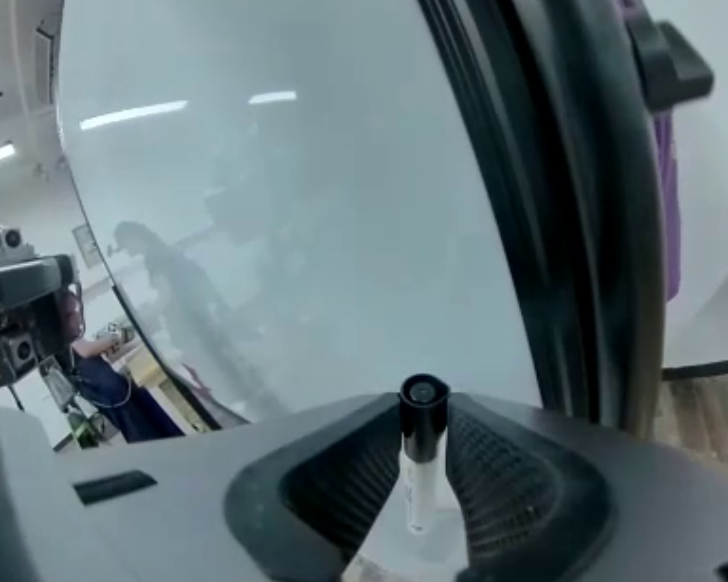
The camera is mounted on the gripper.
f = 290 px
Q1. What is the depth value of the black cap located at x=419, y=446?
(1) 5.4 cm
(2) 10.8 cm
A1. 2

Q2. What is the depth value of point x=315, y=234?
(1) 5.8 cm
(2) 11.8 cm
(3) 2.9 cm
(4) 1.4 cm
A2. 2

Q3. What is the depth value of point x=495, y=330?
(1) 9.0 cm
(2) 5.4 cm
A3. 1

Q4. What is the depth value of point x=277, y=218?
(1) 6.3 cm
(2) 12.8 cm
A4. 2

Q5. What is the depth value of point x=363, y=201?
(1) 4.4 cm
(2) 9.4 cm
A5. 2

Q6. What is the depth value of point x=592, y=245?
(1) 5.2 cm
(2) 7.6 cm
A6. 1

